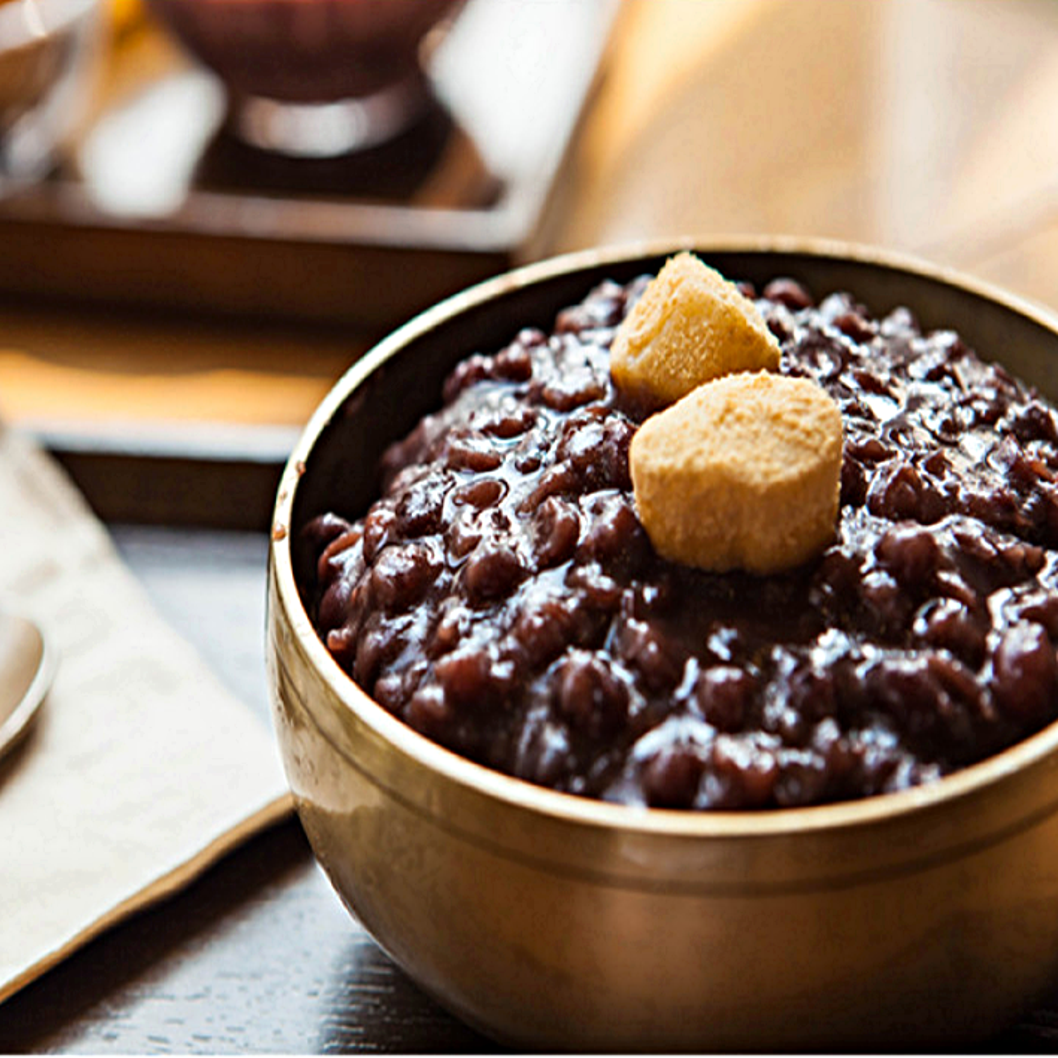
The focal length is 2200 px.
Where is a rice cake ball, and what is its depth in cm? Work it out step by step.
Position in the image: (740, 473)
Edges: (640, 518), (840, 429)
Apparent size = √((840 − 640)² + (518 − 429)²) = 219 px
True size ≈ 2.9 cm
Distance from the camera = focal length × true size / apparent size = 2200 × 2.9 / 219 = 29.1 cm
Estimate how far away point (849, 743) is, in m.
0.28
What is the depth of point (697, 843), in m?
0.26
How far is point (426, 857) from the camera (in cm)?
28.1
